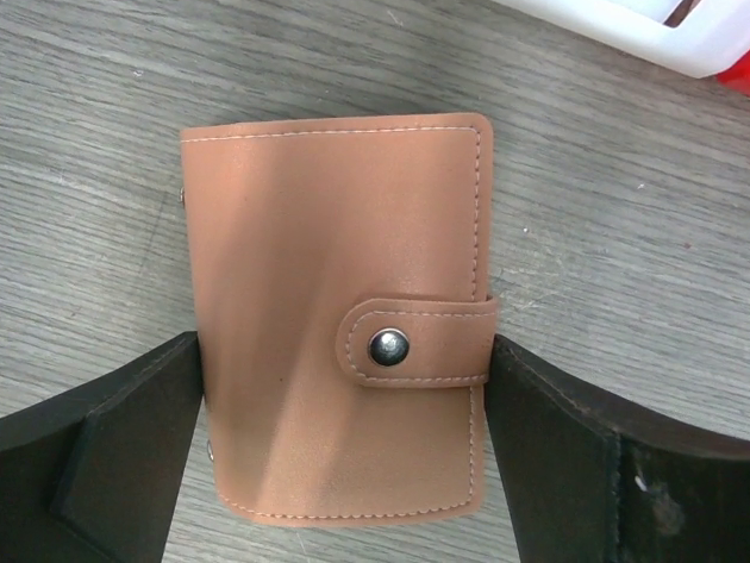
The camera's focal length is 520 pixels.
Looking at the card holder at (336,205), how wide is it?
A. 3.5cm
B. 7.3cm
B. 7.3cm
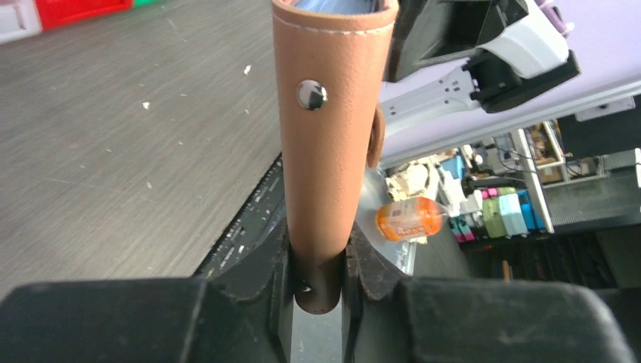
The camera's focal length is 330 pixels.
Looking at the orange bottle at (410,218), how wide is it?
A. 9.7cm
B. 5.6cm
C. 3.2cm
A. 9.7cm
